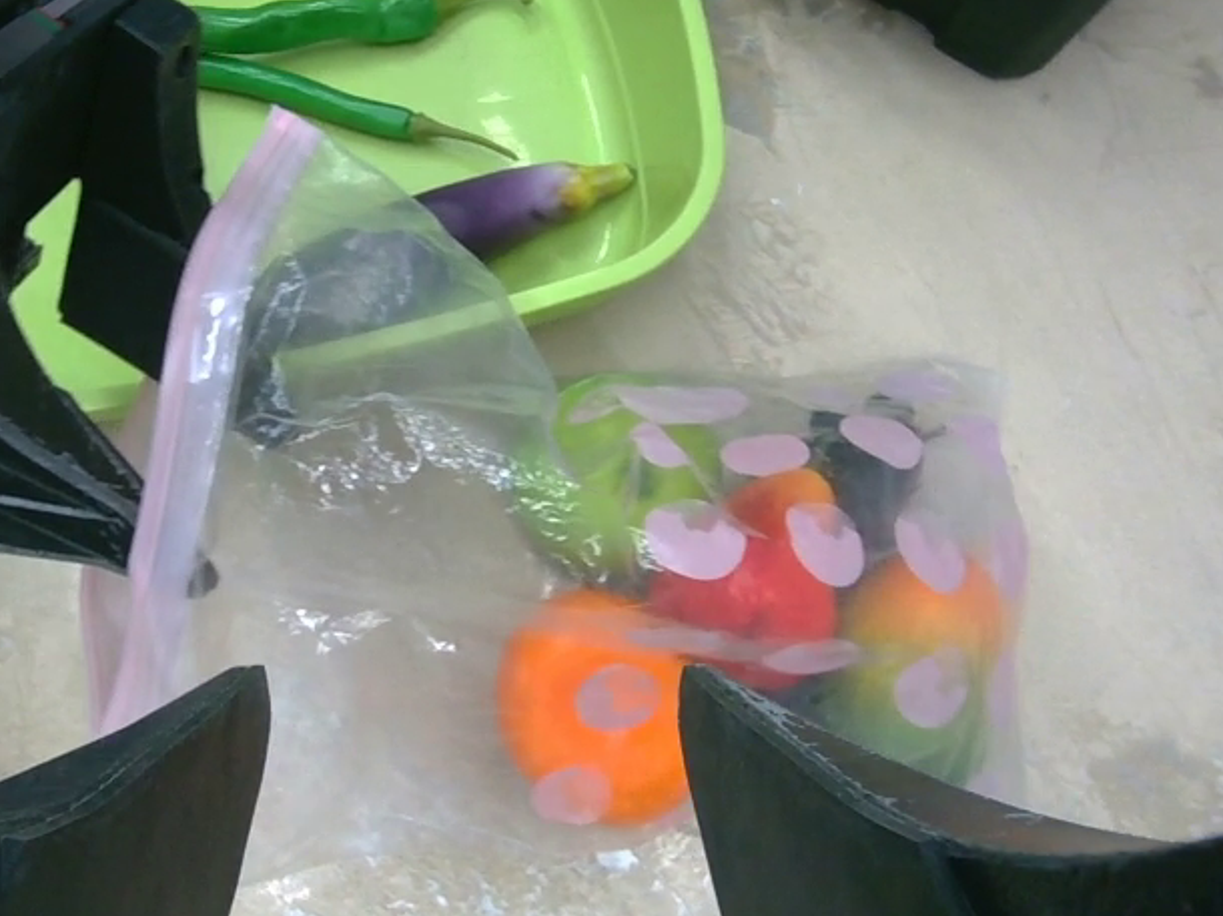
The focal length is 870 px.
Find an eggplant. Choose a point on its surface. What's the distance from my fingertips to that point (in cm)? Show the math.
Where the fingertips would meet: pixel (471, 681), depth: about 14.6 cm
Eggplant: pixel (522, 199), depth: about 36.5 cm
Forward = object depth - fingertip depth = 36.5 - 14.6 = 21.9 cm
Right of the fingertips: about 1.8 cm
Down from the fingertips: about -14.8 cm
Distance = sqrt(forward^2 + right^2 + down^2) = sqrt(21.9^2 + 1.8^2 + (-14.8)^2) = 26.5 cm
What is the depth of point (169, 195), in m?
0.214
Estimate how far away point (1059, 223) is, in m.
0.395
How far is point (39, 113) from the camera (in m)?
0.177
